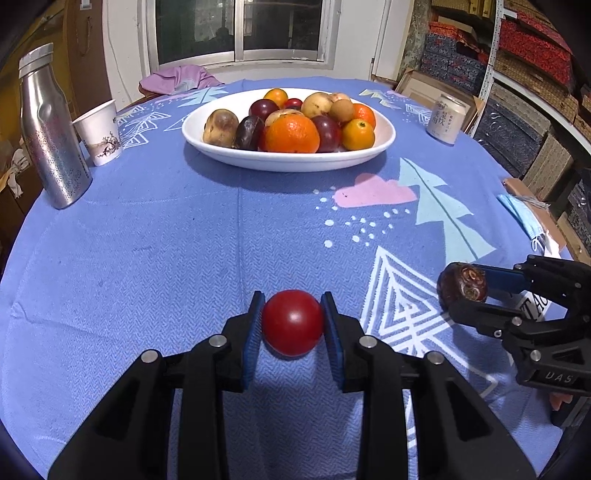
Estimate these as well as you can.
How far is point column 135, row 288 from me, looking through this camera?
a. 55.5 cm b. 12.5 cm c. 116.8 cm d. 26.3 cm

b

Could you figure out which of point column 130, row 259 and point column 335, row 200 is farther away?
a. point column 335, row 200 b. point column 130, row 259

a

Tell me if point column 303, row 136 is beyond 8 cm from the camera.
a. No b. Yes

b

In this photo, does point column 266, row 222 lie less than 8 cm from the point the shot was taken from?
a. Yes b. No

b

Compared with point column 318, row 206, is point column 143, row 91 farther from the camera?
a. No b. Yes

b

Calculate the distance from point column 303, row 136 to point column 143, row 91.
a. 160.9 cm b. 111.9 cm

b

